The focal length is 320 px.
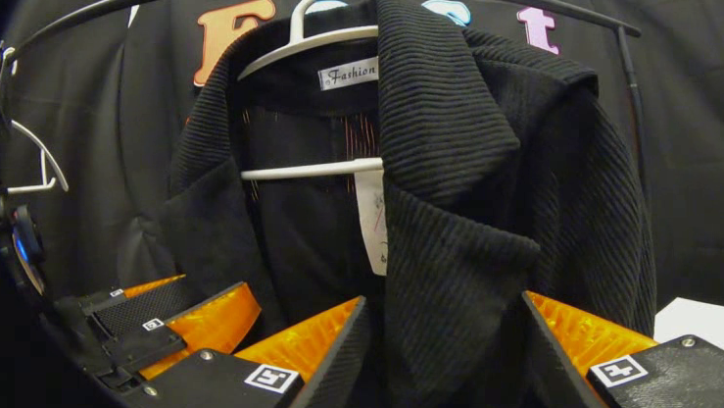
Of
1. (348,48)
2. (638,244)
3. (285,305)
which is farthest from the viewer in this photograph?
(285,305)

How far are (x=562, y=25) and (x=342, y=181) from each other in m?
1.371

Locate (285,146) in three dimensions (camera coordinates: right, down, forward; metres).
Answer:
(-0.060, -0.047, 0.235)

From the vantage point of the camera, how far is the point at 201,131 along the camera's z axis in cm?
20.0

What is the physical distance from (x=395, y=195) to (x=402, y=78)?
0.060 m

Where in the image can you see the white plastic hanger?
(304, 43)

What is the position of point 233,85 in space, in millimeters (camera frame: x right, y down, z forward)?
(-111, -101, 226)

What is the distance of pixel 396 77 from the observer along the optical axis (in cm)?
13.2

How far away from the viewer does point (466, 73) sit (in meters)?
0.127

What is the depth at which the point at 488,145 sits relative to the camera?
0.117 meters

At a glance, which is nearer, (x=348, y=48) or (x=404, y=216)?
(x=404, y=216)

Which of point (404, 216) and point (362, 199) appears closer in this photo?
point (404, 216)

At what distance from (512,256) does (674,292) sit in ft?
4.563

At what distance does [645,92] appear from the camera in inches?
32.61

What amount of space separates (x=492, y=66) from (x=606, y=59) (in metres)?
1.478

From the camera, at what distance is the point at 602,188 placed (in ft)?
0.386

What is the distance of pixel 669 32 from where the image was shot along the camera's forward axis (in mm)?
604

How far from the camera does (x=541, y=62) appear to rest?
0.379 ft

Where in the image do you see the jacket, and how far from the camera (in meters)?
(458, 224), 0.117 meters
